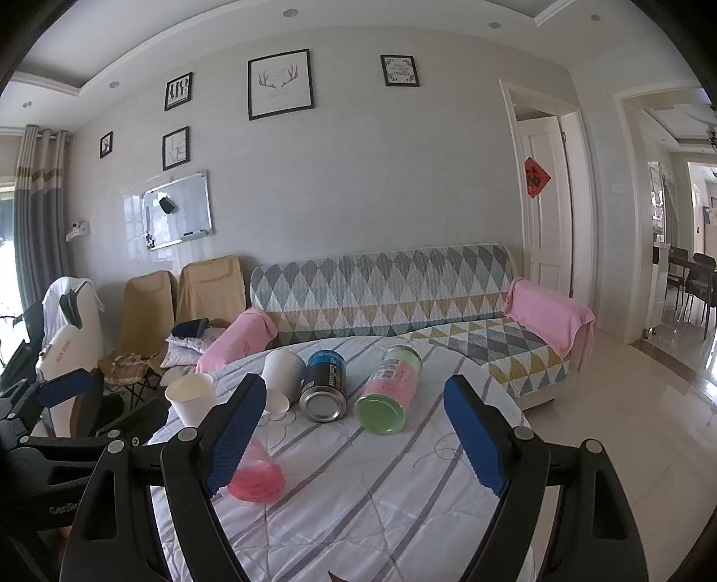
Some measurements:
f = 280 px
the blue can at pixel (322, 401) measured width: 5.7 cm
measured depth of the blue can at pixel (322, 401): 34.3 cm
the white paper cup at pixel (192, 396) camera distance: 29.4 cm
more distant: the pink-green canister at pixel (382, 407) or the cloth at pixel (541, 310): The cloth
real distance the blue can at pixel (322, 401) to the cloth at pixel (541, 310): 129.3 cm
